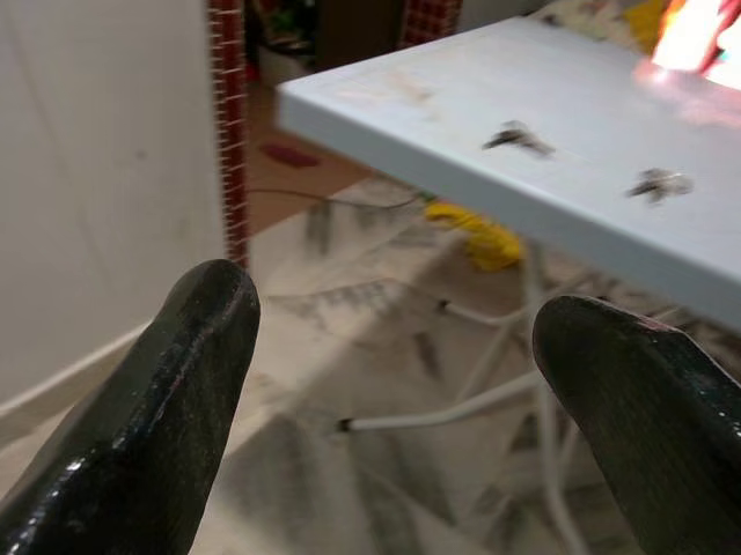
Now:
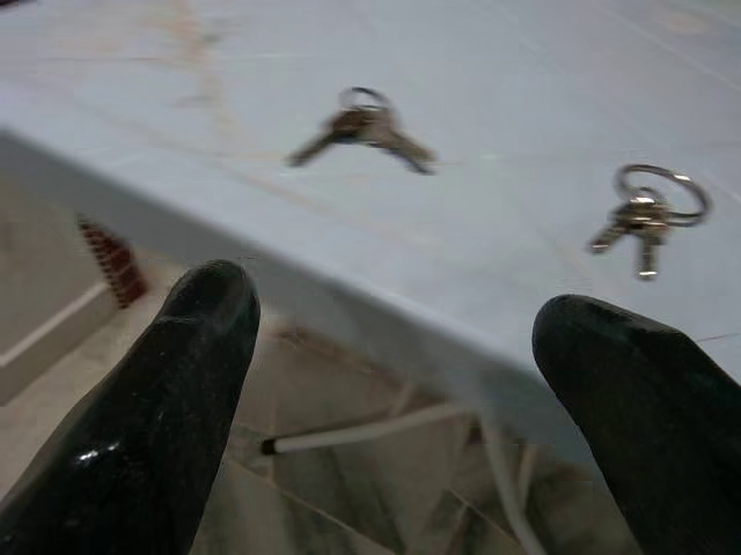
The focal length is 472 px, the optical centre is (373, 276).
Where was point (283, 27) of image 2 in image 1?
[459, 93]
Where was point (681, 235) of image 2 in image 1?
[675, 197]
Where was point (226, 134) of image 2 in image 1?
[450, 133]
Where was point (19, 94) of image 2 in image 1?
[350, 107]
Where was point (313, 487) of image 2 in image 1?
[379, 462]
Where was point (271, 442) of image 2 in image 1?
[347, 421]
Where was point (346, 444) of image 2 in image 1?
[409, 433]
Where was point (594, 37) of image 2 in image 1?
[635, 117]
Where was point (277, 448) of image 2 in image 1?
[353, 426]
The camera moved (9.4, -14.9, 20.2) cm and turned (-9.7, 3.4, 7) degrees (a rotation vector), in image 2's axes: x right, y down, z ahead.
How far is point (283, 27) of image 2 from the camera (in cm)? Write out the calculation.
Match in image 1: (459, 93)
Lens distortion: small
Corrected for the turn = (459, 93) rotated by (9.7, -3.4, -7) degrees = (407, -13)
Parallax in x = 407 - 283 = 124 px
Pixels from centre = 407 - 373 = 34 px
Depth = (focal length * move right - pixels from centre * move ahead) / parallax = (472 * 9.4 - 34 * 20.2) / 124 = (4436.8 - 686.8) / 124 = 3750 / 124 = 30.2 cm
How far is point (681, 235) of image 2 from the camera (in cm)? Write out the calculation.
Match in image 1: (675, 197)
Lens distortion: small
Corrected for the turn = (675, 197) rotated by (9.7, -3.4, -7) degrees = (634, 80)
Parallax in y = 80 - 235 = -155 px
Pixels from centre = 80 - 276 = -196 px
Depth = (focal length * move down - pixels from centre * move ahead) / parallax = (472 * (-14.9) - (-196) * 20.2) / (-155) = (-7032.8 - (-3959.2)) / (-155) = -3073.6 / (-155) = 19.8 cm
